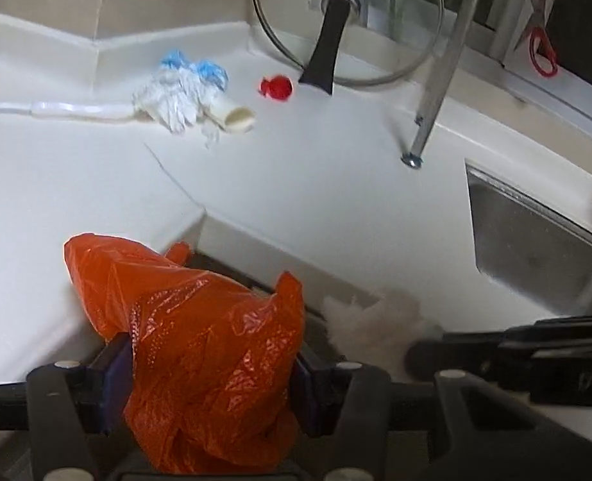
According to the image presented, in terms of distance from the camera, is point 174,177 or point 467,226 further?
point 467,226

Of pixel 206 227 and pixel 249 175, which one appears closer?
pixel 206 227

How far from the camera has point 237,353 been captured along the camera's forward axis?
12.5cm

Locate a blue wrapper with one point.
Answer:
(201, 68)

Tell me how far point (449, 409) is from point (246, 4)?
85.5cm

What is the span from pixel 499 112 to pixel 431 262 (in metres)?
0.53

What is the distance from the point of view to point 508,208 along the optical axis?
29.85 inches

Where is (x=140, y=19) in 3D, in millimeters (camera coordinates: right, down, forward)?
(-183, -273, 520)

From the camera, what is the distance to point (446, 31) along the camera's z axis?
878 millimetres

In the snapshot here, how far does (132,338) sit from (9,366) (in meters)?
0.11

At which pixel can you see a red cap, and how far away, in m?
(277, 88), 0.653 m

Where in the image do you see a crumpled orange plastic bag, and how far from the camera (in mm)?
(203, 348), 126 mm

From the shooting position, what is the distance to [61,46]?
46.2cm

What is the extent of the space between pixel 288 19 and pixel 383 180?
47.5cm

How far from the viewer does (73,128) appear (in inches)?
16.00

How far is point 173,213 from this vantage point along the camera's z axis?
34.7cm

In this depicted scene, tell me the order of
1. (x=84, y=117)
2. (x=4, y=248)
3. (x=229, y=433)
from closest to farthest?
(x=229, y=433)
(x=4, y=248)
(x=84, y=117)

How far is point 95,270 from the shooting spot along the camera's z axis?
0.560ft

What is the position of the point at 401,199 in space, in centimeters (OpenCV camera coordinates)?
(11.5, -4.3, 51.2)

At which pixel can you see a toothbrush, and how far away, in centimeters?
(43,111), 40.6 centimeters

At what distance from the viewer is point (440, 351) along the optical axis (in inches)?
7.87
